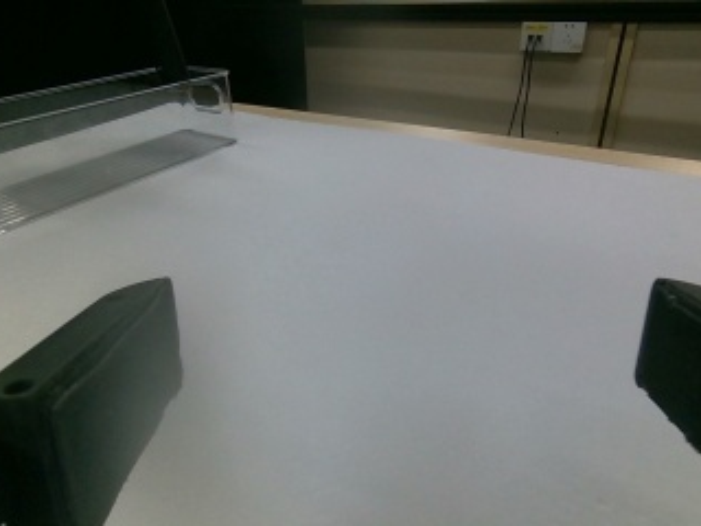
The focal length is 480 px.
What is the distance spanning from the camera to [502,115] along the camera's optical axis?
60.25 inches

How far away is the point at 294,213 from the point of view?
35.9 centimetres

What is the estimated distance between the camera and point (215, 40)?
1.29m

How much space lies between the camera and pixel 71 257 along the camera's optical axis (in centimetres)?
32.0

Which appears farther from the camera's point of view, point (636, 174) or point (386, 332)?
point (636, 174)

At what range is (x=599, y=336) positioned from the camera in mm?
223

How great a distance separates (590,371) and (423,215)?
166 mm

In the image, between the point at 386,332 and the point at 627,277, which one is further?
the point at 627,277

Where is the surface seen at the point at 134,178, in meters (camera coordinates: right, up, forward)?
(-0.193, 0.076, 0.431)

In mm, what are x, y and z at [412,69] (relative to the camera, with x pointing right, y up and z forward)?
(213, 658, 1607)

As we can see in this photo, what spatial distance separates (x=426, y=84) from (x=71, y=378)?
5.563 ft

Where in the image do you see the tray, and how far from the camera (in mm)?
(64,141), 373 mm

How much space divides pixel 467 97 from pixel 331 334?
149.6cm

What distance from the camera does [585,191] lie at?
35.4 centimetres

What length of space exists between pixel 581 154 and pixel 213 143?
37.1 centimetres

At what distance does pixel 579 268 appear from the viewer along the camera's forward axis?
27.2 cm

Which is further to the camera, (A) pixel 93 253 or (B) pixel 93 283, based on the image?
(A) pixel 93 253

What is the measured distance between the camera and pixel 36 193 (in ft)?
1.21
